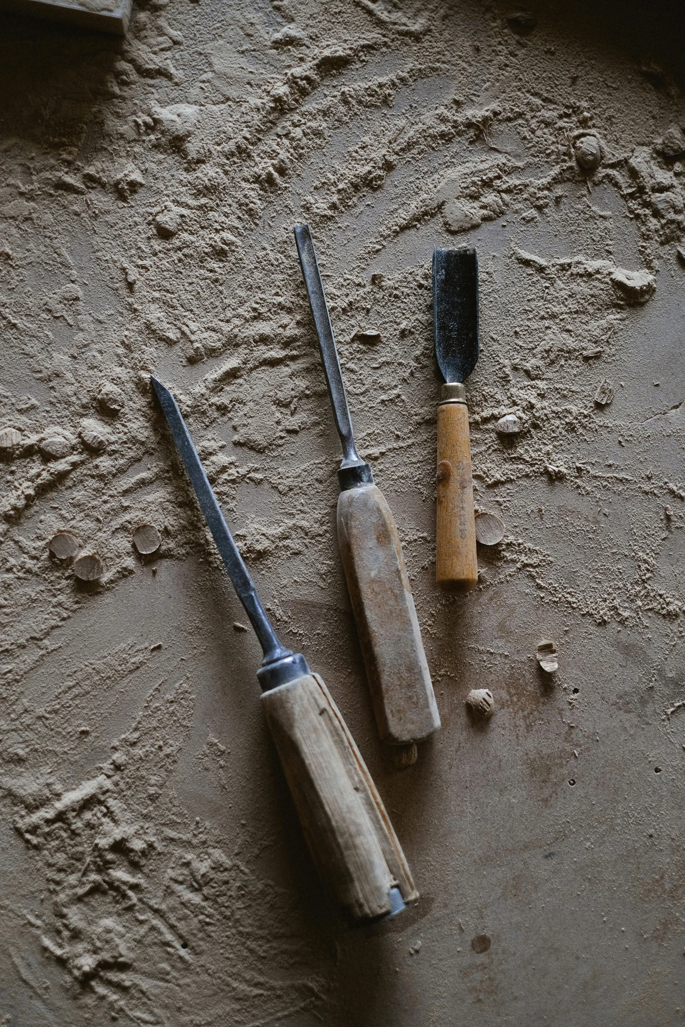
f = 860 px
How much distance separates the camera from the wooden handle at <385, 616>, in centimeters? 41 centimeters, roughly.
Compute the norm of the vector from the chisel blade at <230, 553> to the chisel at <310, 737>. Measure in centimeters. It's about 10 centimeters.
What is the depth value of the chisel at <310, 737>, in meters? It's about 0.38 meters away.
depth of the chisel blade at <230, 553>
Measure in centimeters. Looks like 41 centimeters.
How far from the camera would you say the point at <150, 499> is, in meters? Looks like 0.43 meters.
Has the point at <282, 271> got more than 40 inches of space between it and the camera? No.
